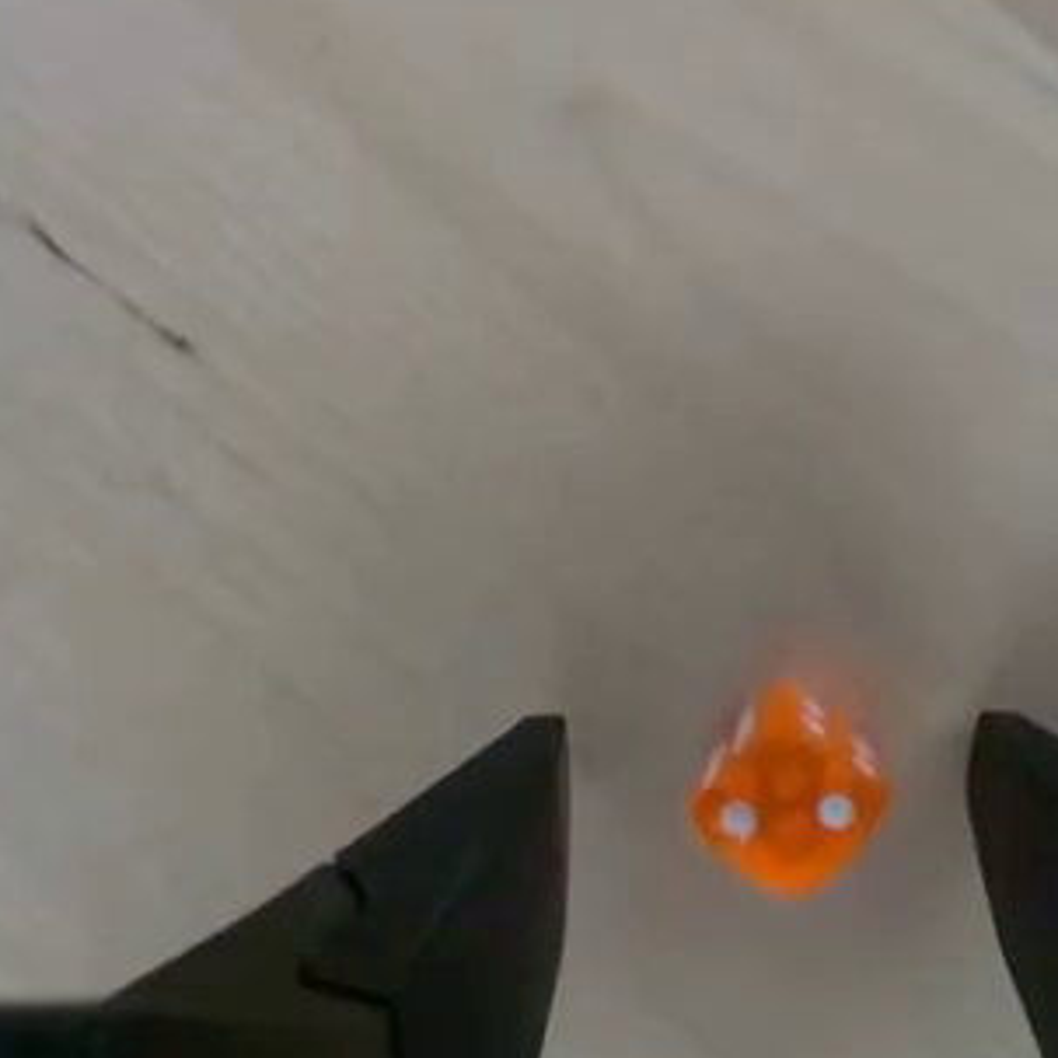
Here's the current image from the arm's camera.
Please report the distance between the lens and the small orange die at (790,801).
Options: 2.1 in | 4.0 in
4.0 in
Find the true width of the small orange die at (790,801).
0.6 in
